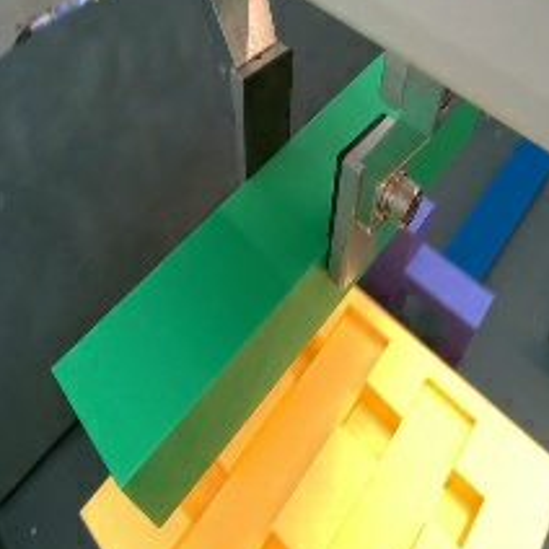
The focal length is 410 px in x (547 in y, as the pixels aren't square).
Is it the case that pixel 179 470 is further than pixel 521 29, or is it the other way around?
pixel 179 470

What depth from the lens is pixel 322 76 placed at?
475 mm

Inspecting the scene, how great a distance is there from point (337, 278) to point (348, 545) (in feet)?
0.594

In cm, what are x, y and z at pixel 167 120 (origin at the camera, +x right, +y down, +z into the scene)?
(-9.9, -10.6, 37.9)

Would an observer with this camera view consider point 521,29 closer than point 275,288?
Yes

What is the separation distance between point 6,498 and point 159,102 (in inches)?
11.06

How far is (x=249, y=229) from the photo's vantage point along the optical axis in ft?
0.445

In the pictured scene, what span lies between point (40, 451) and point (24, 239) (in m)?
0.129

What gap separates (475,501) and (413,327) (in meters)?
0.127

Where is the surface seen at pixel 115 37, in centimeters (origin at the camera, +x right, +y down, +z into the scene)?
(-13.7, -15.3, 35.5)

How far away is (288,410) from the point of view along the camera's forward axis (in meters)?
0.298

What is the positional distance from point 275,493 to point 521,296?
0.280 metres

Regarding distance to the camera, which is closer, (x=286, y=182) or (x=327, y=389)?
(x=286, y=182)

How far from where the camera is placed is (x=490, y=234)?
0.374 m

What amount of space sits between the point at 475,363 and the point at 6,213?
0.399 metres

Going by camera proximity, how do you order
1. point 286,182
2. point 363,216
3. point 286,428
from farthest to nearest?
point 286,428 > point 286,182 > point 363,216

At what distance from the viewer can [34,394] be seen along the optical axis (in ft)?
1.056

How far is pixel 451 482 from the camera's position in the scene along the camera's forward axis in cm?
27.5

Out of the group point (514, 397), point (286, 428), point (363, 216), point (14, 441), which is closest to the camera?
point (363, 216)

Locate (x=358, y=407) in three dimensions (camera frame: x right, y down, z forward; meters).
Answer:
(0.065, 0.077, 0.309)

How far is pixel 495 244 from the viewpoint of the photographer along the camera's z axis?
369 mm

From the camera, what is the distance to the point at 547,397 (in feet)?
1.107

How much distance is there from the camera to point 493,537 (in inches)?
9.59
